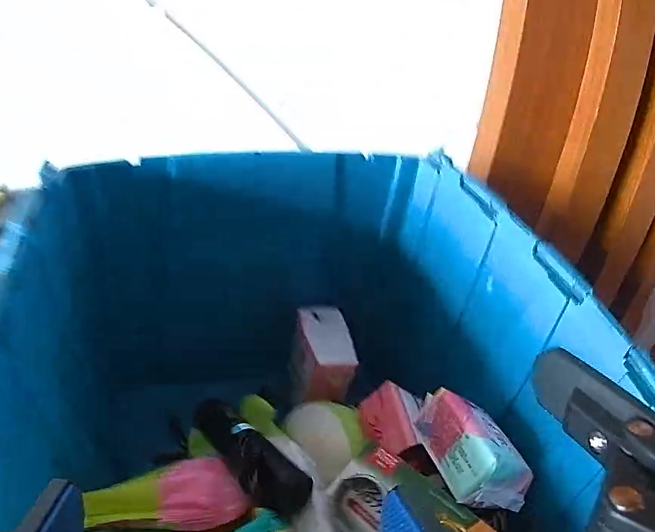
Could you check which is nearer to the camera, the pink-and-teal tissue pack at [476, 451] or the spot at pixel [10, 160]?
the pink-and-teal tissue pack at [476, 451]
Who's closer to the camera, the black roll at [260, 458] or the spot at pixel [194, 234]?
the black roll at [260, 458]
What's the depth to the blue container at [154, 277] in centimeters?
45.6 cm
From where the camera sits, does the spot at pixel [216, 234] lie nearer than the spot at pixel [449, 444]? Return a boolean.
false
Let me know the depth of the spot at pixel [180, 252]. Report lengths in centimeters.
45.3 cm
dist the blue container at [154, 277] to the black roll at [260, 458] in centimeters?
23.9 cm
